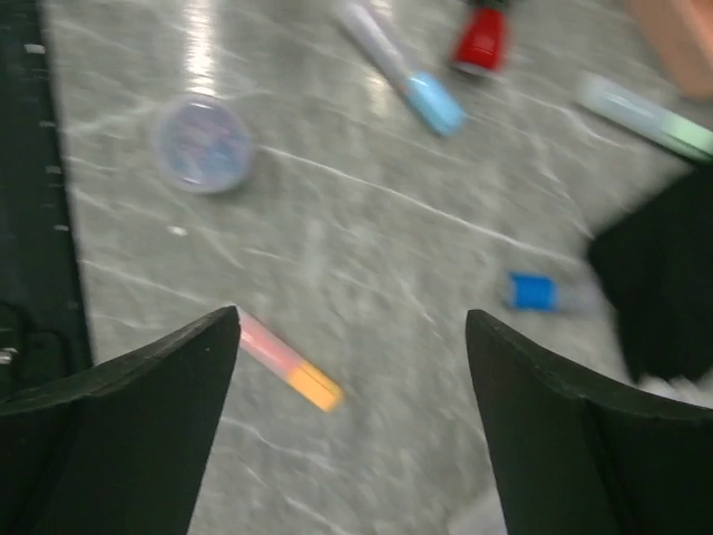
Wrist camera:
(1) If a robot misplaced the small labelled bottle near x=528, y=292 onto the orange highlighter near x=269, y=350's location, which direction in the image fixes it, left or right?
Solution: Right.
(2) Would moving the gripper rightward in the image take it from the orange highlighter near x=269, y=350 toward the small labelled bottle near x=528, y=292?
Solution: Yes.
(3) Counting everything to the gripper's right as seen by the camera, is the green highlighter near x=599, y=95 one of the things counted?
Solution: Yes.
(4) Splitting the image with a vertical line between the blue highlighter near x=360, y=21 and the green highlighter near x=599, y=95, is the green highlighter near x=599, y=95 in the right or left part?
Solution: Right.
